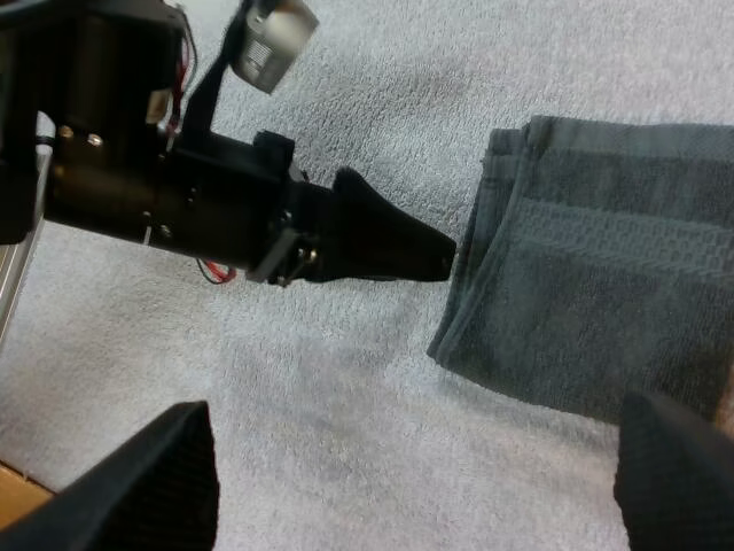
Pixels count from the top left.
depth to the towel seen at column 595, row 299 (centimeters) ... 37.9
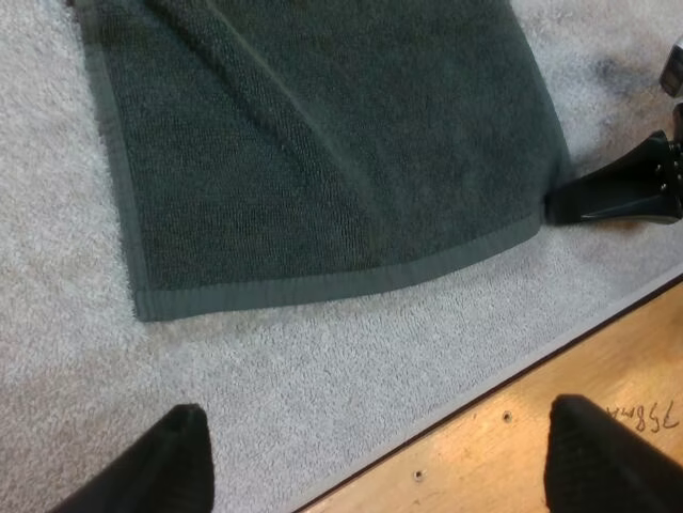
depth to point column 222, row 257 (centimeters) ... 31.6
